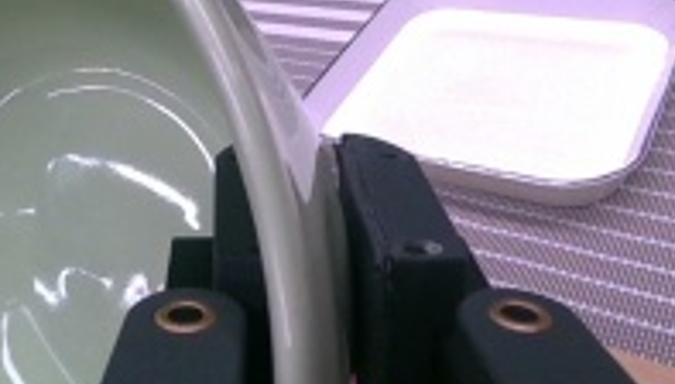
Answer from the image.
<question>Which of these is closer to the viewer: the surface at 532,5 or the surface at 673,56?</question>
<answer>the surface at 673,56</answer>
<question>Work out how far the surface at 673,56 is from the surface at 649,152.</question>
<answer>57 millimetres</answer>
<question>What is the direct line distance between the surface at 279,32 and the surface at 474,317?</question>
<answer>395 millimetres</answer>
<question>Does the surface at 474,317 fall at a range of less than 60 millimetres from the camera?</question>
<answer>no</answer>
